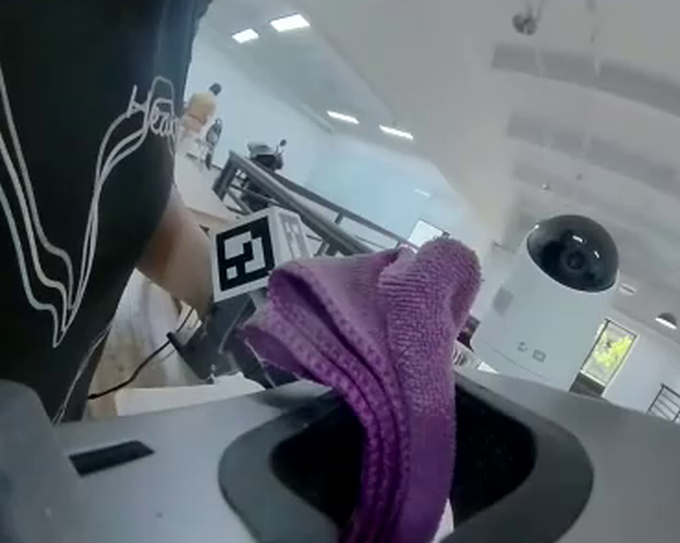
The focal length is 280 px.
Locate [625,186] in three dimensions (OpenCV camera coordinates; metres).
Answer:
(4.710, -1.318, 2.952)

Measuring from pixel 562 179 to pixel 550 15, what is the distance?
11.396 ft

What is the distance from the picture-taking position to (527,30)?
6.758ft

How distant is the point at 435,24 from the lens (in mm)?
2219

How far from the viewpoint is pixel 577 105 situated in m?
2.544

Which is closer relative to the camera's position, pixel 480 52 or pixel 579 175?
pixel 480 52

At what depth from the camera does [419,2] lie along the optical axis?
6.470 ft

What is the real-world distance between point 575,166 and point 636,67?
2.485 metres

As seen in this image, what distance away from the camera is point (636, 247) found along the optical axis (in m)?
3.764

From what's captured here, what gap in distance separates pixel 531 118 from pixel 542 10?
2.170 m

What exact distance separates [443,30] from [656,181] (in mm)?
3947

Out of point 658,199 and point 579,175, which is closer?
point 658,199

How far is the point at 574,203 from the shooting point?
14.415ft

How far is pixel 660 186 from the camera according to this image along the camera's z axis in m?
2.320

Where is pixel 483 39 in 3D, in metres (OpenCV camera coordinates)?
(1.719, -3.025, 2.526)

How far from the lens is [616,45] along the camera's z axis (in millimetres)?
1360

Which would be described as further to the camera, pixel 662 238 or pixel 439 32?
pixel 662 238

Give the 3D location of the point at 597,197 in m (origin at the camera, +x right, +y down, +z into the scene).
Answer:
(4.841, -1.307, 3.705)

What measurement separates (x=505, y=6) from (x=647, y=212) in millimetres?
4259

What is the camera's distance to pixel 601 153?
9.481 ft

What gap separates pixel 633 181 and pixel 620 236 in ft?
6.280
